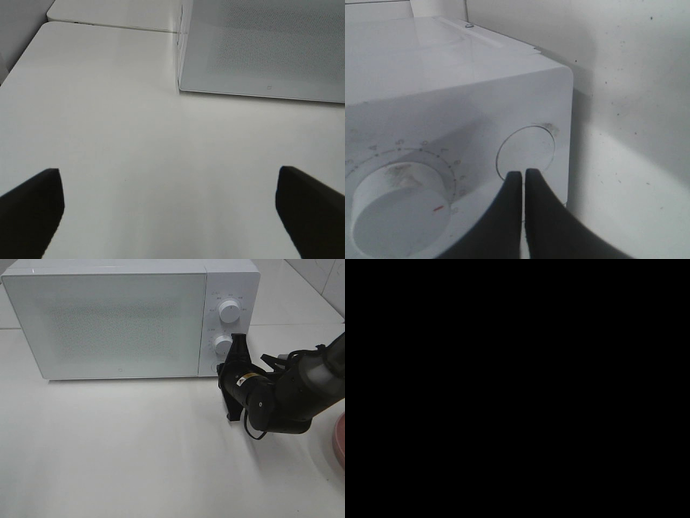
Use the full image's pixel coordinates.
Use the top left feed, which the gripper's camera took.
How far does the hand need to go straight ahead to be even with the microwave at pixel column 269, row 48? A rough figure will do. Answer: 33 centimetres
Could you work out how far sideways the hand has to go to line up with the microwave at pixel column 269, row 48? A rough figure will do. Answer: 16 centimetres to the right
